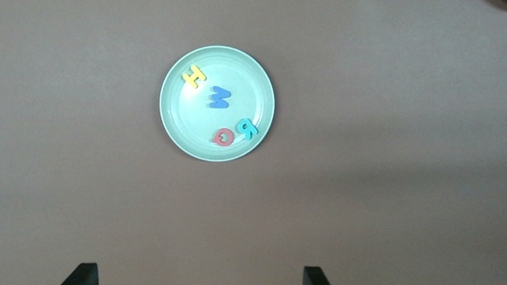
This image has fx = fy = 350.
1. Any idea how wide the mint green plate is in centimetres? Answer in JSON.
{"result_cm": 19.9}
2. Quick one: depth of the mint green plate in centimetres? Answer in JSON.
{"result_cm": 62.2}
